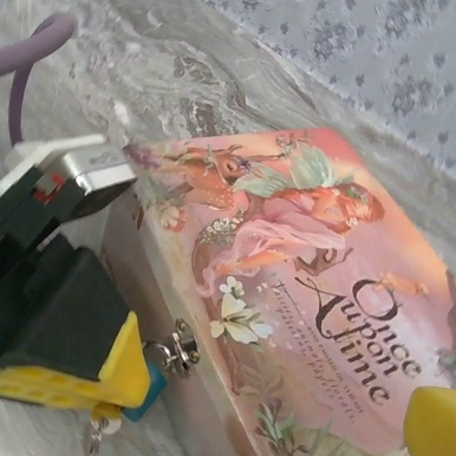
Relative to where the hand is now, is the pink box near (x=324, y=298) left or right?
right
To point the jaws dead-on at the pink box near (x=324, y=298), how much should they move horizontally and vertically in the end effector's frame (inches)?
3.2 to the right and 2.4 down
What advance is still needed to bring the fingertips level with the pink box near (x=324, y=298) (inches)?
5.5
